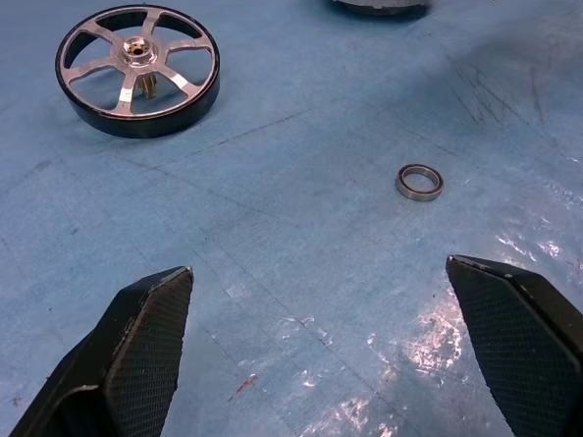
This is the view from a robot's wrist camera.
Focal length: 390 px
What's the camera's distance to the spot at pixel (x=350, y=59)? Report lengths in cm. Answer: 24.9 cm
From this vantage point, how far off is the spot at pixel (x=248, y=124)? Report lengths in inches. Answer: 8.2 in
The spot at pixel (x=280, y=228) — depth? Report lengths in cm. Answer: 16.2 cm
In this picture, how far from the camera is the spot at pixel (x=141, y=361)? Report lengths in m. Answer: 0.072 m
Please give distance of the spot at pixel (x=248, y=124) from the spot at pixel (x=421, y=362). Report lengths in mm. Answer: 143 mm
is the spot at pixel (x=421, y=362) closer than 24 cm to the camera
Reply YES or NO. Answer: YES
